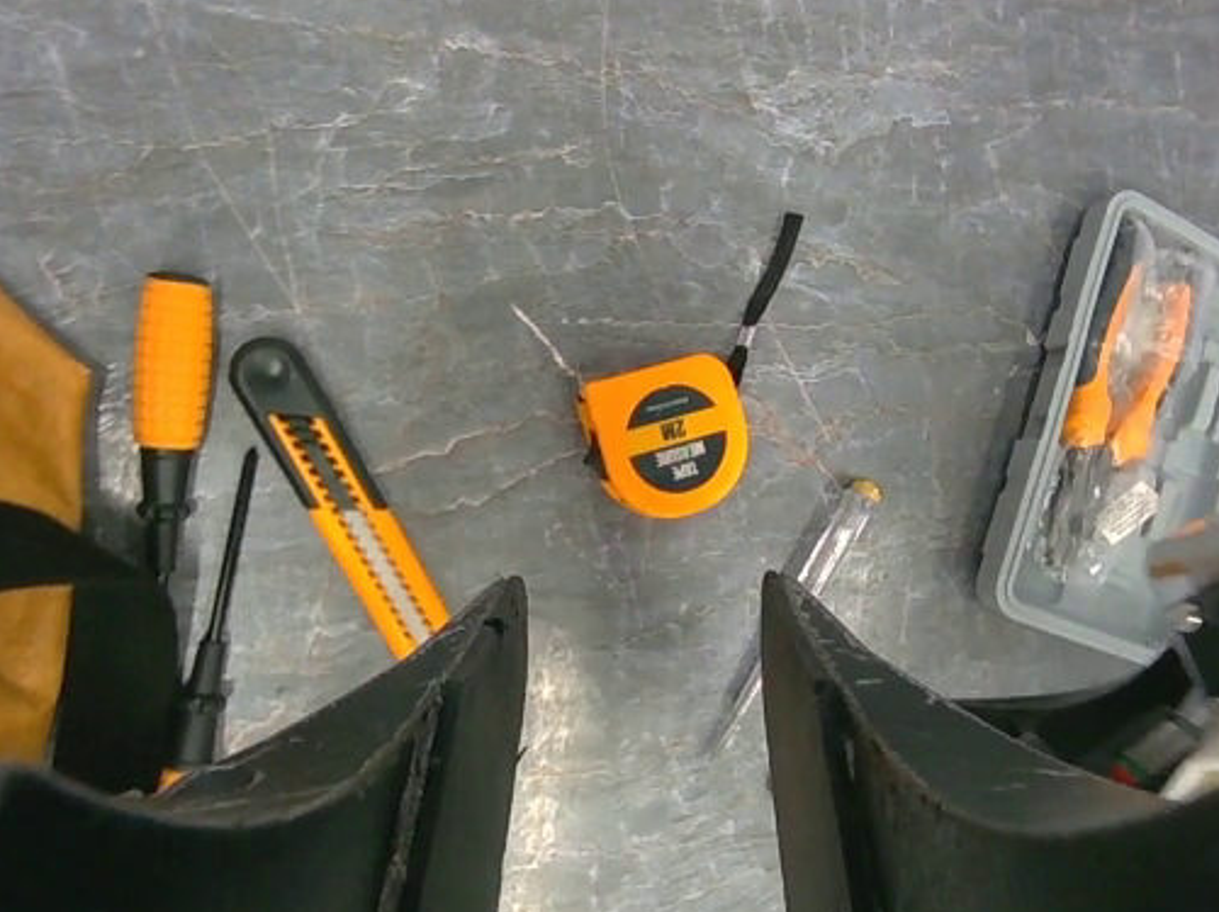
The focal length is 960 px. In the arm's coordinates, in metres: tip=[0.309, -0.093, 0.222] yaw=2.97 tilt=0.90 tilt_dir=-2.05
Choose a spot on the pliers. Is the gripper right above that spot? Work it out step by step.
Pliers: at (1113, 395)
Spot straight below the gripper: (438, 526)
Offset right in the picture ≈ 0.293 m
Offset up in the picture ≈ 0.052 m
Picture right, in the arm's axes = (cos(yaw), sin(yaw)) = (cos(2.97), sin(2.97)) = (-0.985, 0.171)
Picture up, in the arm's axes = (-sin(yaw), cos(yaw)) = (-0.171, -0.985)
Move = offset right × picture right + offset up × picture up = 0.293 × (-0.985, 0.171) + 0.052 × (-0.171, -0.985) = (-0.297, -0.001) m
Target = tip + move = (0.309, -0.093) + (-0.297, -0.001) = (0.012, -0.094) m
Length of the move = √((-0.297)² + (-0.001)²) = 0.297 m
Lined up (within 0.02 m)? 0.297 ≥ 0.02, so no
